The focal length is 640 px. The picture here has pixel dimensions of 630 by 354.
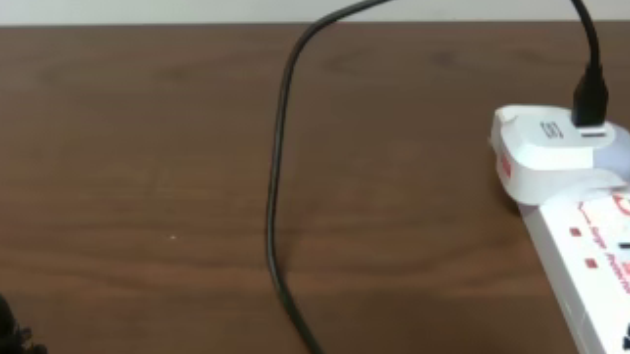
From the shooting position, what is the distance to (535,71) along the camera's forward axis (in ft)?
1.634

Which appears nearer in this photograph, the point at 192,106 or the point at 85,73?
the point at 192,106

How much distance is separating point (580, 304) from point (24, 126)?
38.4cm

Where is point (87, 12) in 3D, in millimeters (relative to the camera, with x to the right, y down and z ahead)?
(-220, -159, 603)

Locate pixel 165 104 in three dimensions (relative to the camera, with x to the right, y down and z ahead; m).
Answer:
(-0.112, -0.055, 0.477)

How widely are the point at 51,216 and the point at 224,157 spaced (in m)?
0.109

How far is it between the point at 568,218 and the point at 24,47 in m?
0.483

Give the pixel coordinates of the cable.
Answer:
(274, 180)

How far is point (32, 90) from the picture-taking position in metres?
0.503

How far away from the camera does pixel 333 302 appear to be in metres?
0.317

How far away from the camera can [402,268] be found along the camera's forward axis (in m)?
0.333

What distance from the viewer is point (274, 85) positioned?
1.628ft

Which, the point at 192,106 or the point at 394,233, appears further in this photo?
the point at 192,106

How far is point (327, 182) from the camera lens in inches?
15.46

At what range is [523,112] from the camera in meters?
0.352

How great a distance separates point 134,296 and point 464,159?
21.5 centimetres

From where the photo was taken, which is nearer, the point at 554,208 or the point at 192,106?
the point at 554,208

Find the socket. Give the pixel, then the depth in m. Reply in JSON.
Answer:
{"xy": [595, 231], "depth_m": 0.318}

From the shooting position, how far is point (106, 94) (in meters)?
0.492
